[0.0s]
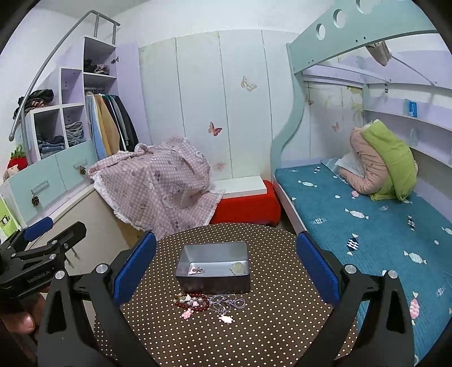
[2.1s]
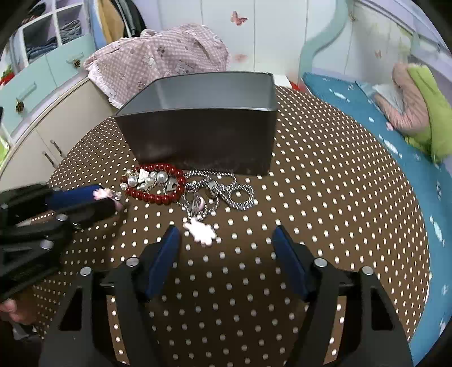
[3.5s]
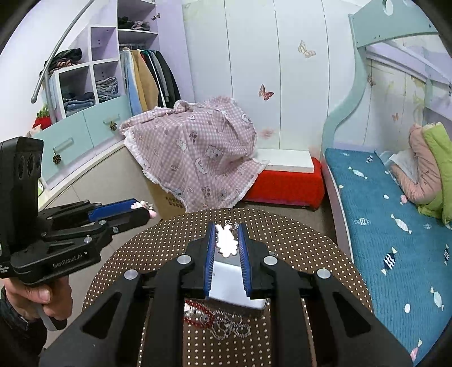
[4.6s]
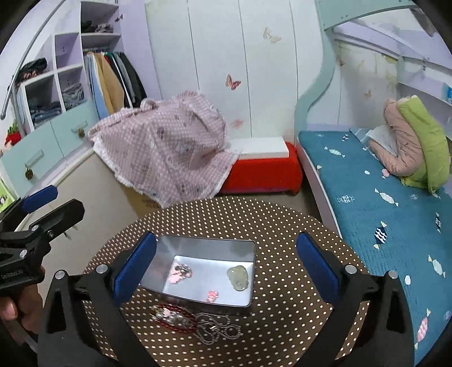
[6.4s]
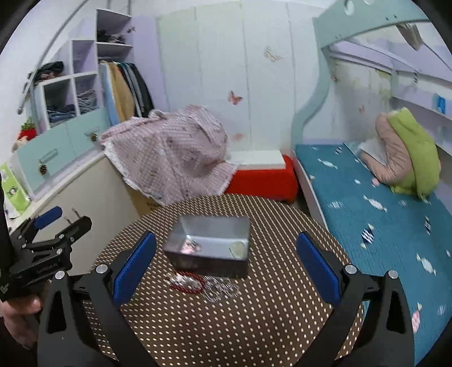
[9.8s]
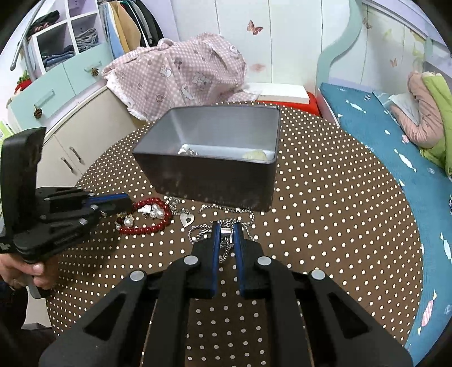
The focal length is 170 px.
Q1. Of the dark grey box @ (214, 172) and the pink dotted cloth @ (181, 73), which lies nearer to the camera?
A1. The dark grey box

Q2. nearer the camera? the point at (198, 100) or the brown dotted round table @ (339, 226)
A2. The brown dotted round table @ (339, 226)

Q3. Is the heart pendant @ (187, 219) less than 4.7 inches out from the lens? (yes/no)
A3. No

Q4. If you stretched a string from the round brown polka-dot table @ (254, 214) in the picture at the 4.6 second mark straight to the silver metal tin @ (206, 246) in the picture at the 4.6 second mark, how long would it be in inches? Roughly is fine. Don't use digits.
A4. Five inches

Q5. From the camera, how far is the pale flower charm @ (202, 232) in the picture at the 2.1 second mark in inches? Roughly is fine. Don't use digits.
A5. Five inches

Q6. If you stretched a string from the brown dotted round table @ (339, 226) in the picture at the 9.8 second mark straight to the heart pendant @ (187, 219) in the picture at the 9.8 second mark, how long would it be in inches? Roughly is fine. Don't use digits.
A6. Six inches

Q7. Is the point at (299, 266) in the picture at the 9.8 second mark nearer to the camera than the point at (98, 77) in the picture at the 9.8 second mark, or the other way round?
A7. The point at (299, 266) in the picture at the 9.8 second mark

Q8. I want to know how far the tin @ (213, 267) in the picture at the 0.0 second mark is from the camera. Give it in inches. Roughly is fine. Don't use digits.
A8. Fifteen inches

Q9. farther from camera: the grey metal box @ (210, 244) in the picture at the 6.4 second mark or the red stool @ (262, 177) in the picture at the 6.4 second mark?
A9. The red stool

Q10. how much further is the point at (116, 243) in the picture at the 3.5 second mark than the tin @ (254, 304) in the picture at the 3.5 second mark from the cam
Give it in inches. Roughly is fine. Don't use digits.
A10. Twenty-nine inches

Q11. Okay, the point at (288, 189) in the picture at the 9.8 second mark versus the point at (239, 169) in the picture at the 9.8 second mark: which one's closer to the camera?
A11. The point at (239, 169) in the picture at the 9.8 second mark

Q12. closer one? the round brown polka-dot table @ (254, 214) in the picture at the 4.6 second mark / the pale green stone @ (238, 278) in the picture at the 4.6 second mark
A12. The pale green stone

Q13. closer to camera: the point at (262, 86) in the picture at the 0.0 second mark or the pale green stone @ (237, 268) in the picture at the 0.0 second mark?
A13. The pale green stone @ (237, 268) in the picture at the 0.0 second mark

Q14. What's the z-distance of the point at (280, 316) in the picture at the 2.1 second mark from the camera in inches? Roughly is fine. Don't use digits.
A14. Three inches

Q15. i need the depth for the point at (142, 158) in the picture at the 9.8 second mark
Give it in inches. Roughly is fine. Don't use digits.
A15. Six inches

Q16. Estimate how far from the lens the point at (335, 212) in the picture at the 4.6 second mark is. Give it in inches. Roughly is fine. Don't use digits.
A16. Twenty-six inches

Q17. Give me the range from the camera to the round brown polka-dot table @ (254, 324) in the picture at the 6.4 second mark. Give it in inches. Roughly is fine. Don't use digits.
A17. Eight inches

